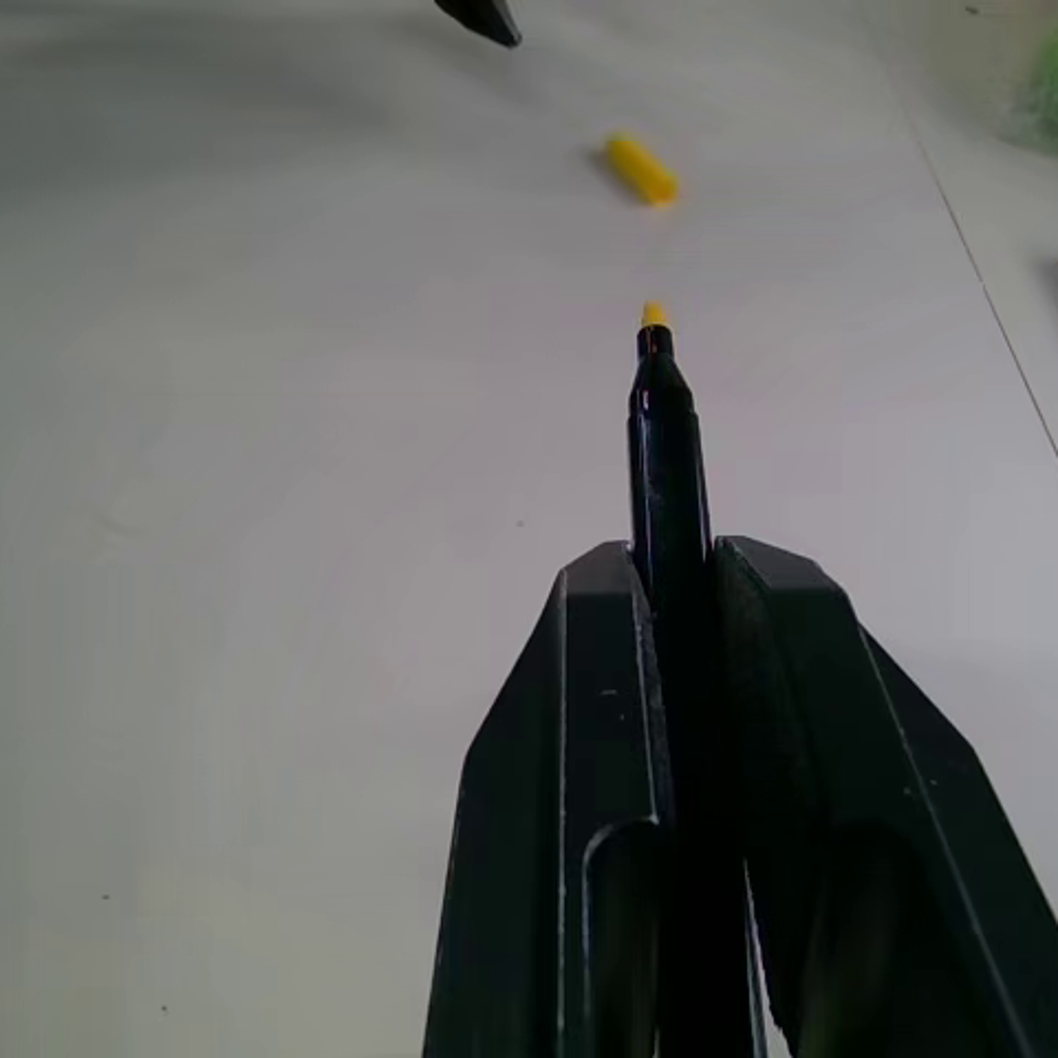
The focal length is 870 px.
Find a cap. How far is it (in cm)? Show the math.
Location: (638, 166)
Opposite edges: (609, 139), (671, 202)
Size in the image = √((671 - 609)² + (202 - 139)²) = 88 px
Physical size ≈ 3.8 cm
Depth = focal length × physical size / size in the image = 870 × 3.8 / 88 = 37.6 cm
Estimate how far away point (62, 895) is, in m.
0.170
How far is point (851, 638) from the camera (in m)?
0.070
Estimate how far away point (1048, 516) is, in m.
0.297
